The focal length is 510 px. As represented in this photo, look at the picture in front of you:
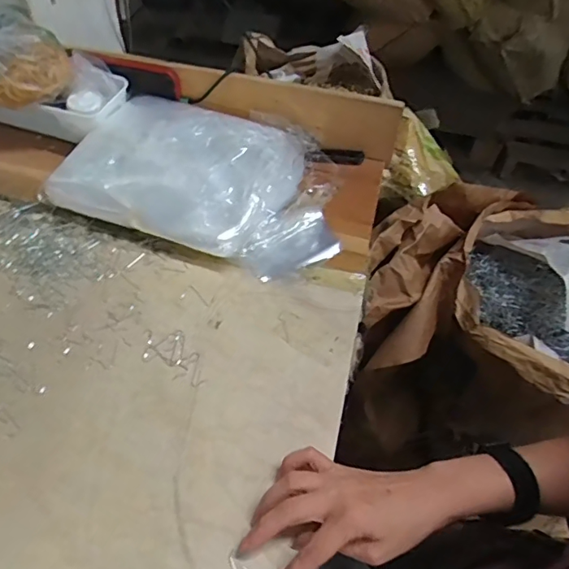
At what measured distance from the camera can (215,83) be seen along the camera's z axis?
0.65 m

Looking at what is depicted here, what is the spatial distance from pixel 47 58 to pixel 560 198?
1.54 metres

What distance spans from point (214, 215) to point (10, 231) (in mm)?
241

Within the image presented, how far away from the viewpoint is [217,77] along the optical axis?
64.3 cm

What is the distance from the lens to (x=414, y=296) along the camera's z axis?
63.2 centimetres

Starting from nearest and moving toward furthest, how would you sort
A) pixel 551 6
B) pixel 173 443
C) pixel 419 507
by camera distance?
pixel 419 507 < pixel 173 443 < pixel 551 6

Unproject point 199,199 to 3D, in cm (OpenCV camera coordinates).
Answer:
(-9.3, -9.3, 55.4)

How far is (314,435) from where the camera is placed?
454mm

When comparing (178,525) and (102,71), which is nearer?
(178,525)

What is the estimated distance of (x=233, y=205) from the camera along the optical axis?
0.54m

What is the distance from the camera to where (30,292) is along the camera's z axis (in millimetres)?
533

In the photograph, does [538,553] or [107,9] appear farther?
[107,9]

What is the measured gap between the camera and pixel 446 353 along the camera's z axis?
70.2 centimetres

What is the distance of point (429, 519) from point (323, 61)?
92.2 centimetres

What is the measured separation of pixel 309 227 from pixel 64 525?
1.234ft

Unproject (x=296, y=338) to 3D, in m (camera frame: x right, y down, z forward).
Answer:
(0.012, 0.055, 0.516)

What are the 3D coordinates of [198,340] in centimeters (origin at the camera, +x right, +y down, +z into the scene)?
(-8.6, 5.6, 51.2)

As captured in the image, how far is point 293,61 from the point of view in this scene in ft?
3.54

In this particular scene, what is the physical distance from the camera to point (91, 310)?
1.729 feet

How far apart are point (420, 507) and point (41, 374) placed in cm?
35.6

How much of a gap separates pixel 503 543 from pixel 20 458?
45.9 centimetres

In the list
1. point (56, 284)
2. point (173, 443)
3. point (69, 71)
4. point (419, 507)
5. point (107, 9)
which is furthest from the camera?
point (107, 9)

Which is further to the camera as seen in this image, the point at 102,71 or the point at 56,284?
the point at 102,71
